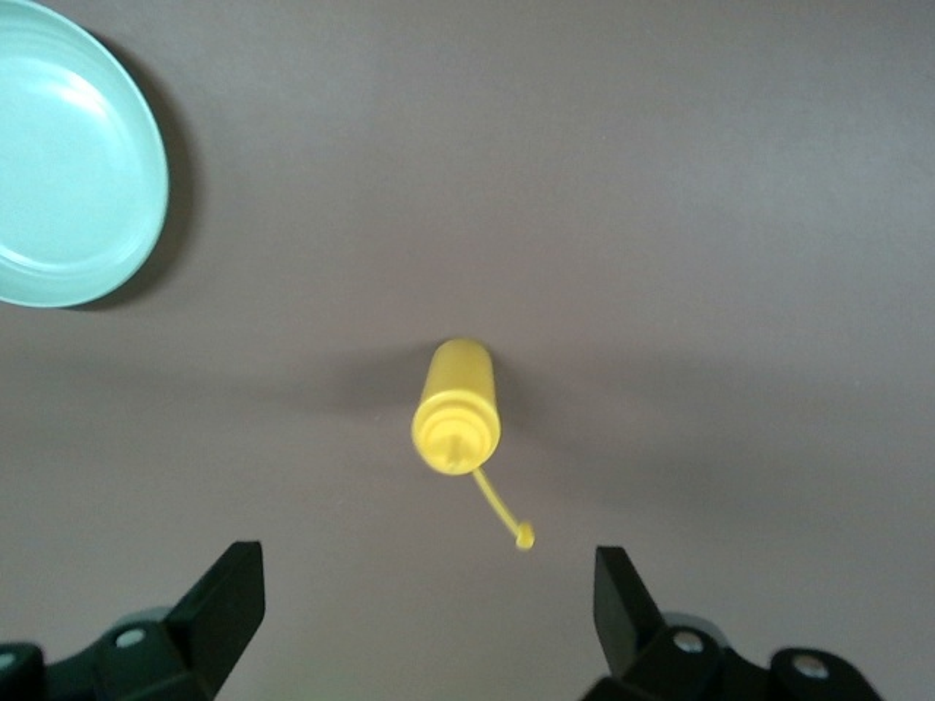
The yellow bottle seen at <458, 402> sideways from the fingers: how far?

0.5 centimetres right

What's the distance from my viewpoint to the yellow bottle seen at <458, 402>?
A) 49.3 centimetres
B) 30.1 centimetres
C) 80.6 centimetres
D) 18.4 centimetres

B

Do the fingers need to come up or go down in the wrist cam's view to aim at the yellow bottle seen at <458, 402>?
A) up
B) down

A

